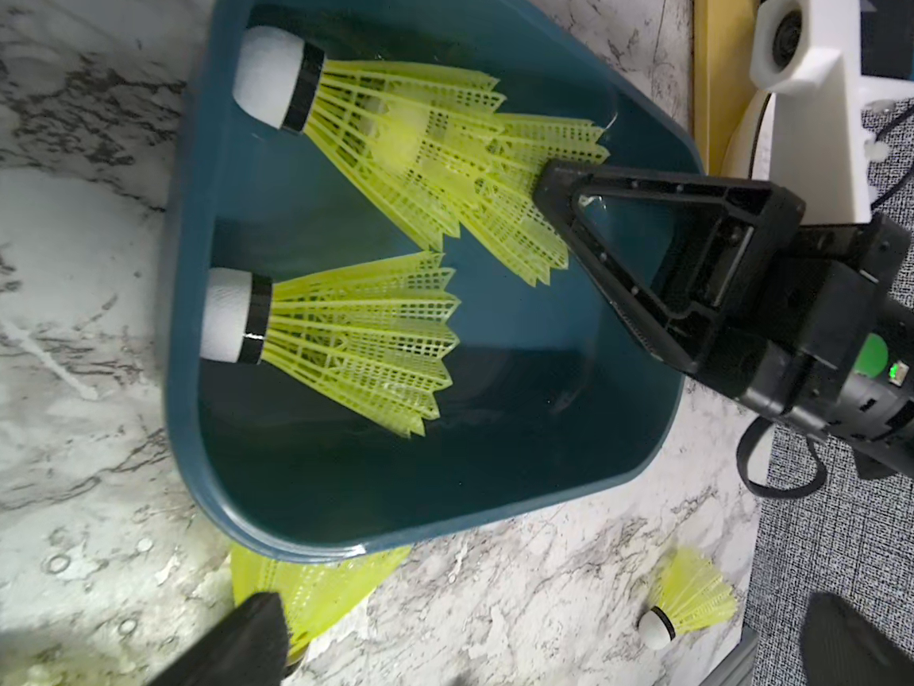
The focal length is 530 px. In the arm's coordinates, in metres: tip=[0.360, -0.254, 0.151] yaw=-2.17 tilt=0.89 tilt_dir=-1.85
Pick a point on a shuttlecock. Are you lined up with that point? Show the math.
Shuttlecock: at (689, 596)
Where the gripper would land if lowered straight down: (234, 419)
Offset right in the image ≈ 0.309 m
Offset up in the image ≈ -0.234 m
Image right, in the arm's axes = (cos(yaw), sin(yaw)) = (cos(-2.17), sin(-2.17)) = (-0.564, -0.826)
Image up, in the arm's axes = (-sin(yaw), cos(yaw)) = (0.826, -0.564)
Move = offset right × image right + offset up × image up = 0.309 × (-0.564, -0.826) + (-0.234) × (0.826, -0.564) = (-0.368, -0.123) m
Target = tip + move = (0.360, -0.254) + (-0.368, -0.123) = (-0.008, -0.377) m
Distance to move = √((-0.368)² + (-0.123)²) = 0.388 m
Lined up (within 0.02 m)? 0.388 ≥ 0.02, so no
